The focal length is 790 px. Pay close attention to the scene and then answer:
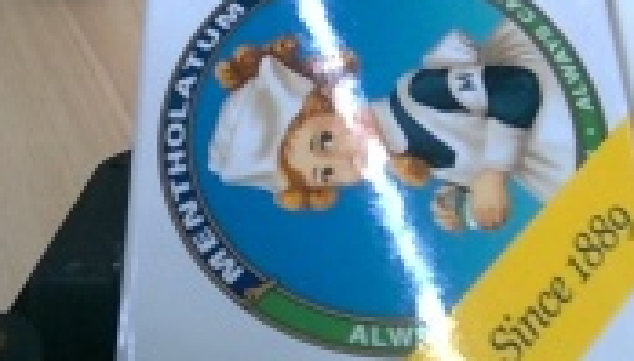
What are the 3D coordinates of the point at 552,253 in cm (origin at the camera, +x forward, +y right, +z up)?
(6.5, 1.9, -0.6)

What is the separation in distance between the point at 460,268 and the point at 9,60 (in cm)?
25.0

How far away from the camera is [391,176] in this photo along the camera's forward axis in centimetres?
6.7

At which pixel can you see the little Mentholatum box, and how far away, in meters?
(398, 173), 0.067 meters

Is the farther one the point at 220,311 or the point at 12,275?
the point at 12,275

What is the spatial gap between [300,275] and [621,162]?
29mm

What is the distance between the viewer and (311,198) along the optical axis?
0.066 m

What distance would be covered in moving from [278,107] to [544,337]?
2.9cm

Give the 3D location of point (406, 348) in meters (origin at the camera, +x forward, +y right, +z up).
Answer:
(0.061, 0.007, -0.013)

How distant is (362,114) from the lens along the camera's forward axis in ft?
0.228

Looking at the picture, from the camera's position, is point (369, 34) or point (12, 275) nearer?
point (369, 34)

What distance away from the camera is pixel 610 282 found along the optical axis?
6.4 centimetres

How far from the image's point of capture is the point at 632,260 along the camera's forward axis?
6.5 cm

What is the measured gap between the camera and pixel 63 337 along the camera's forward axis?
0.070 metres

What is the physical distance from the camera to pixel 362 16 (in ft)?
0.240

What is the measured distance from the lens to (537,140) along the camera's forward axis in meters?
0.069

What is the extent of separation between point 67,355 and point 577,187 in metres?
0.047
